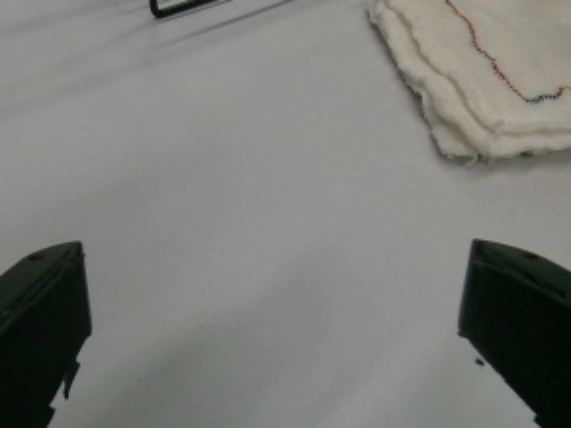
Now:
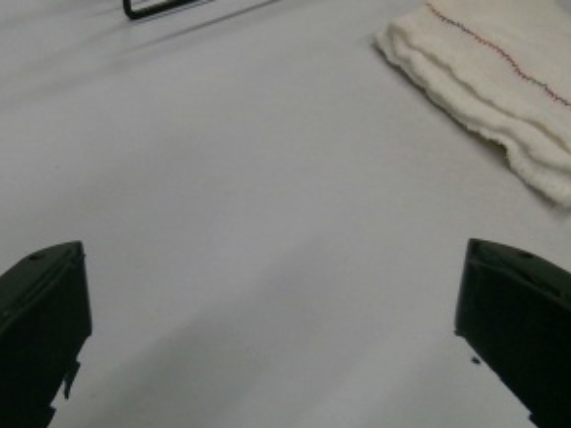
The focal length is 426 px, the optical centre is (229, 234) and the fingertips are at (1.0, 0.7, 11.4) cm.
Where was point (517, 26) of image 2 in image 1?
[516, 13]
